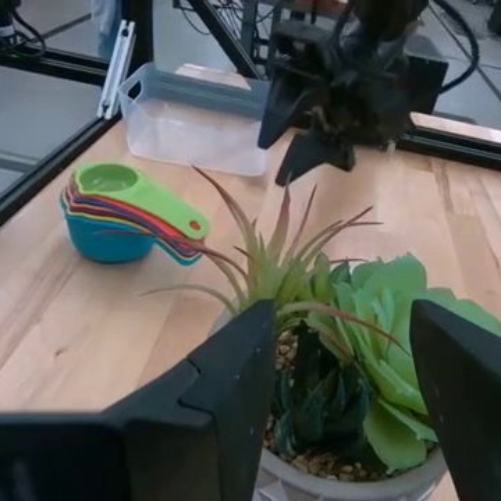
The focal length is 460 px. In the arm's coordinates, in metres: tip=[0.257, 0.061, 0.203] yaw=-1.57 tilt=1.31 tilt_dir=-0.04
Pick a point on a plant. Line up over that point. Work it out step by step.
Plant: at (347, 347)
Going straight down, the gripper lands: below the picture
Gap right in the picture ~ 0.015 m
Gap up in the picture ~ 0.045 m
Picture right, in the arm's axes = (cos(yaw), sin(yaw)) = (cos(-1.57), sin(-1.57)) = (0.001, -1.000)
Picture up, in the arm's axes = (-sin(yaw), cos(yaw)) = (1.000, 0.001)
Move = gap right * picture right + gap up * picture up = 0.015 * (0.001, -1.000) + 0.045 * (1.000, 0.001) = (0.045, -0.015) m
New position = tip + move = (0.257, 0.061) + (0.045, -0.015) = (0.302, 0.046) m
Distance to move = sqrt(0.045**2 + (-0.015)**2) = 0.047 m
Already lined up (within 0.02 m)? 0.047 >= 0.02, so no
